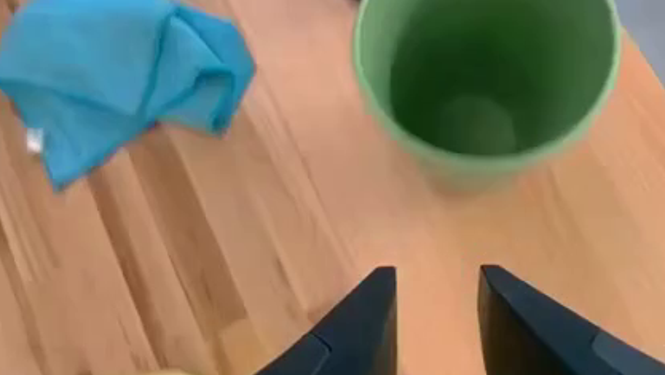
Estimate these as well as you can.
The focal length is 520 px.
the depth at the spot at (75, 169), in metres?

0.500 m

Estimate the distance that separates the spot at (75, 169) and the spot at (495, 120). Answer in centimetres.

38.7 cm

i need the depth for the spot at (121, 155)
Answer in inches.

19.6 in

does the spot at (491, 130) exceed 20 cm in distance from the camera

yes

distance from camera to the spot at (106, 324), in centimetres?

46.8 cm

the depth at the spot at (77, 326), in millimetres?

474 mm

